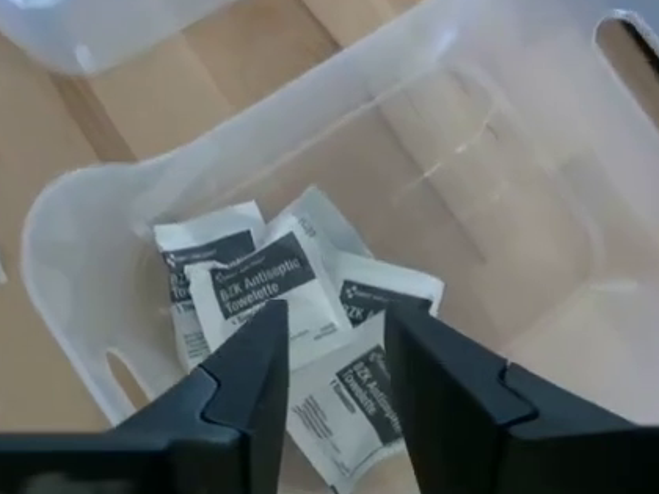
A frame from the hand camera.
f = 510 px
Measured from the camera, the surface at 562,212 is 23 centimeters away.
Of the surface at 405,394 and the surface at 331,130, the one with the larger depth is the surface at 331,130.
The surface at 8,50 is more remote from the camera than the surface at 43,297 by 8 centimeters.
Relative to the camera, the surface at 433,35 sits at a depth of 21 centimeters.
